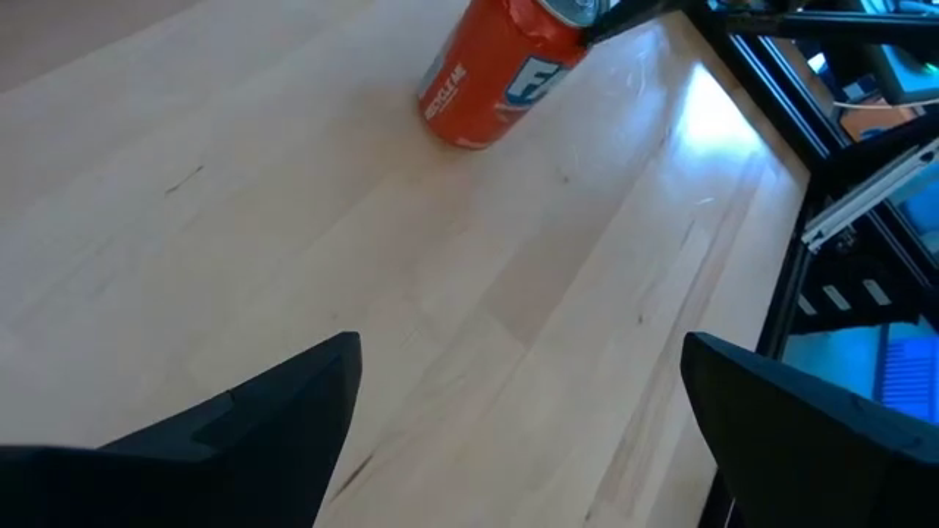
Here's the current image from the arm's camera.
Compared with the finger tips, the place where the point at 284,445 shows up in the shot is lower.
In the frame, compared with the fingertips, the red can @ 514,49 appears higher.
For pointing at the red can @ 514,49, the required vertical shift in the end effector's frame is up.
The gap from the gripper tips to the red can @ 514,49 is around 7 inches.
